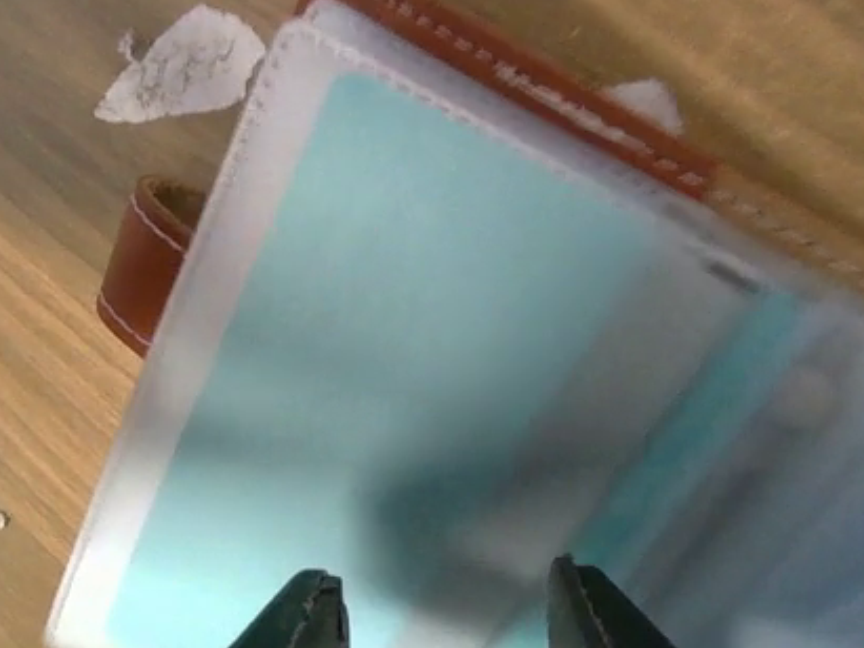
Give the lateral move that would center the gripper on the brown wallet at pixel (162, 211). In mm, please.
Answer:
Left 41 millimeters.
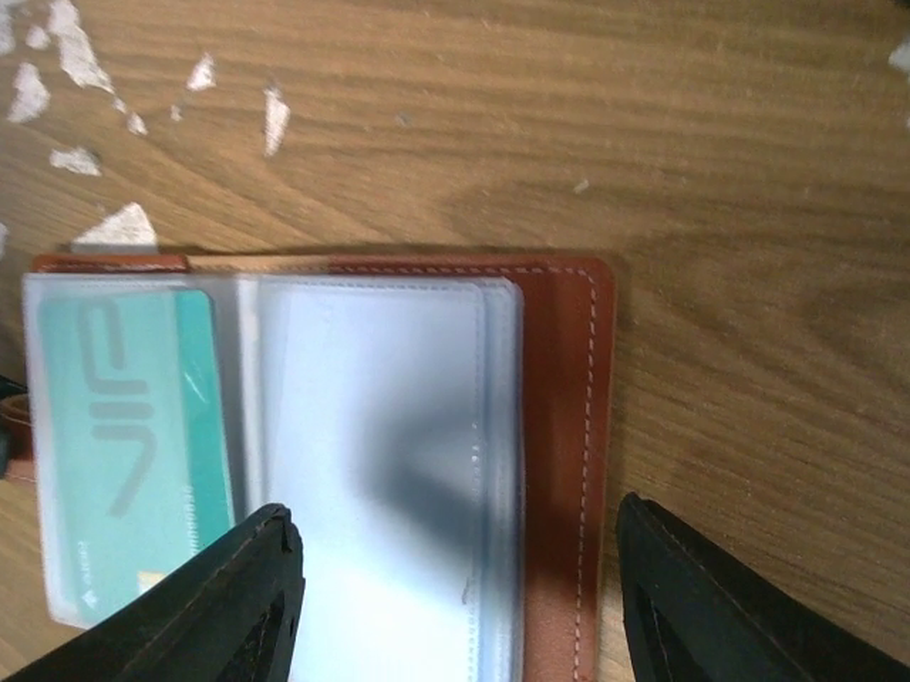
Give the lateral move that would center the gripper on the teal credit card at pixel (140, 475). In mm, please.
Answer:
Left 80 millimeters.
